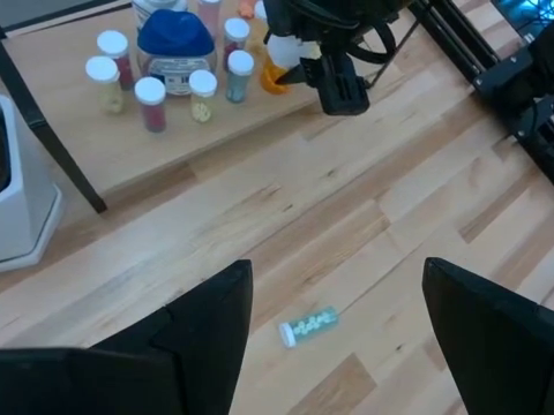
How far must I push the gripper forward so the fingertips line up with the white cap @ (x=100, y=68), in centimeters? 26.4 cm
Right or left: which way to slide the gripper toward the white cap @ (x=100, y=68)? left
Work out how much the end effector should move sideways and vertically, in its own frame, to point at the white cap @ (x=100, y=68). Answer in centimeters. left by 19.6 cm, then up by 6.2 cm
